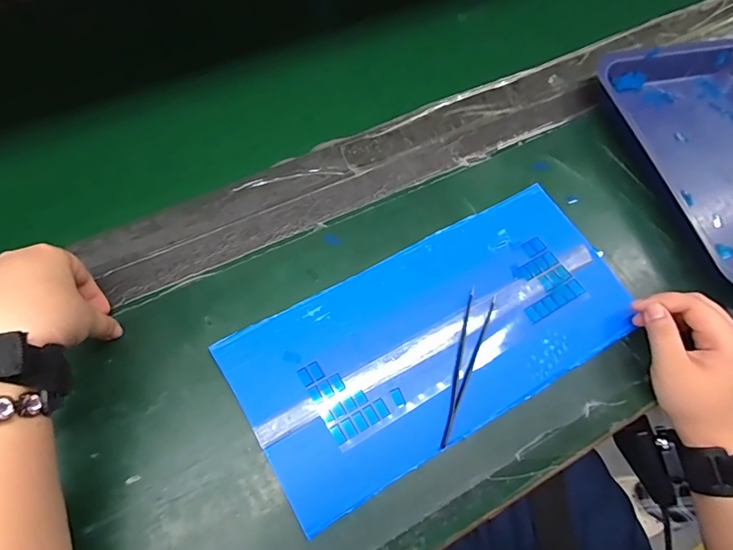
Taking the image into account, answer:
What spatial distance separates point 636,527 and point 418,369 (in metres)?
0.29

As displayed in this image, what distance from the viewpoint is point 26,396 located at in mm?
213

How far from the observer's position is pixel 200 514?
288 mm

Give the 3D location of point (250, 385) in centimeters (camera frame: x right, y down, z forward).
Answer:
(-8.7, 8.2, 32.0)

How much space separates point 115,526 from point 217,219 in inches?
9.71

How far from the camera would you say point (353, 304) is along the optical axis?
1.175 ft

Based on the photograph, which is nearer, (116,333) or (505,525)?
(116,333)

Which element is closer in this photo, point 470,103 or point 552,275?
point 552,275

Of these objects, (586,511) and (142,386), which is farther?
(586,511)

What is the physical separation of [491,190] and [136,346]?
1.131ft

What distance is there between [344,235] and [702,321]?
0.28 meters

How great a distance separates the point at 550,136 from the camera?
1.571 feet

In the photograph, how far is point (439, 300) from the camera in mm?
370

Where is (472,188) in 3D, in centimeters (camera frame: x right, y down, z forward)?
(10.1, -8.2, 43.3)

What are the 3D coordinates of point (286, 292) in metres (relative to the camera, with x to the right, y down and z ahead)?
(-0.068, 0.015, 0.368)

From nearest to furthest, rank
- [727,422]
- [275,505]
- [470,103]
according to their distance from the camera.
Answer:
[275,505]
[727,422]
[470,103]

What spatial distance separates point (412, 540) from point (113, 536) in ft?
0.67

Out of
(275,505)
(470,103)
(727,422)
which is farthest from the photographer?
(470,103)

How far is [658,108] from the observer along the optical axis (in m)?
0.52

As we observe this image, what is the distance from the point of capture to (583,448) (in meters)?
0.34

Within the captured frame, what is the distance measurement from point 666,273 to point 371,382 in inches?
11.80

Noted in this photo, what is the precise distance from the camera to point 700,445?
34.8 centimetres

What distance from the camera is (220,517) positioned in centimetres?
28.9
